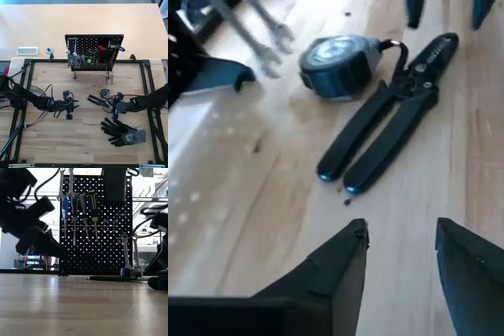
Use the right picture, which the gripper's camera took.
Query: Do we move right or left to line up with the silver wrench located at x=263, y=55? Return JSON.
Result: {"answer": "left"}
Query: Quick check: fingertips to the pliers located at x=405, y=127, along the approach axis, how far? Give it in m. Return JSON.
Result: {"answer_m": 0.115}
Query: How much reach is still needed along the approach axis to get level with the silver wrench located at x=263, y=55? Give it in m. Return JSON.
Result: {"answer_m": 0.309}
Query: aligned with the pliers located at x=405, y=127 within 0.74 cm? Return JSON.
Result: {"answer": false}
